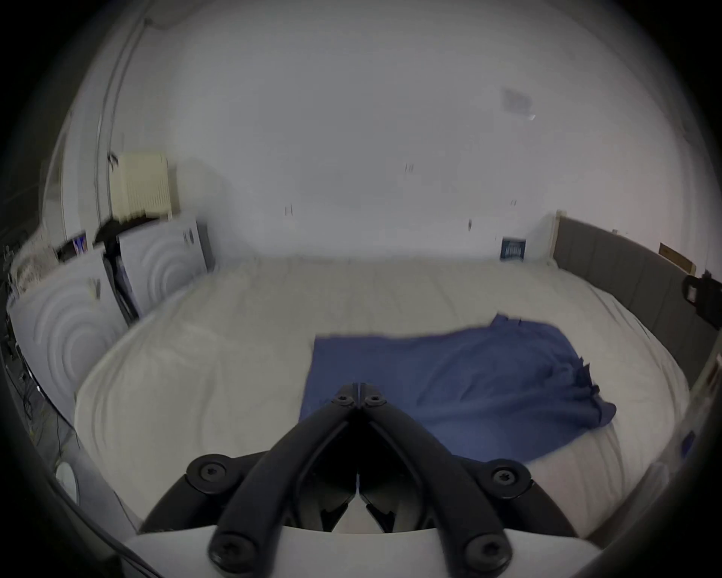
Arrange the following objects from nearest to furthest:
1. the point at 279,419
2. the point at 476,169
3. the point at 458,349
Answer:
the point at 279,419
the point at 458,349
the point at 476,169

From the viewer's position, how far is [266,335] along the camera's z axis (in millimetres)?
493

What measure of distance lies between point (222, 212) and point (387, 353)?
51.35 inches

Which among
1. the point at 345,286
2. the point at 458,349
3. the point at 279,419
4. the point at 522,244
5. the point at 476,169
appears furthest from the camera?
the point at 522,244

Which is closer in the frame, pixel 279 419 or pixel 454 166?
pixel 279 419

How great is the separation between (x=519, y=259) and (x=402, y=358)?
107.2 centimetres

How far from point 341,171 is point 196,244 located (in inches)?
36.79

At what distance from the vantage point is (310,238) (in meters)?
1.144

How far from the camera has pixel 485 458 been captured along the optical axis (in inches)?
8.47

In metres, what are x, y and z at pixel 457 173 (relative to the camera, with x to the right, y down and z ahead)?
(0.493, -0.595, 0.922)

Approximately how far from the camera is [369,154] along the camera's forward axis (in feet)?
3.057

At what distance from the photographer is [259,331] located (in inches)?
19.88

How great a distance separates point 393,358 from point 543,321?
0.486 m

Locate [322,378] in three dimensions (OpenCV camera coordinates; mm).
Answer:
(-73, 167, 379)

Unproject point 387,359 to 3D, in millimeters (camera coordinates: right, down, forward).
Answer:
(52, 141, 418)

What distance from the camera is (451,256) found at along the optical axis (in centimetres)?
111.1

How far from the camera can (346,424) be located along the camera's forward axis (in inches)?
2.96

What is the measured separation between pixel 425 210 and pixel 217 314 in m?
1.023

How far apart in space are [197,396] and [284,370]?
0.196m

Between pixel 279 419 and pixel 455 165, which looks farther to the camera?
pixel 455 165

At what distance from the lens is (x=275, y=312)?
58.6cm

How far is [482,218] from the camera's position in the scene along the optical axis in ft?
3.288

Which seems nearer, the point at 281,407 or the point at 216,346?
the point at 281,407
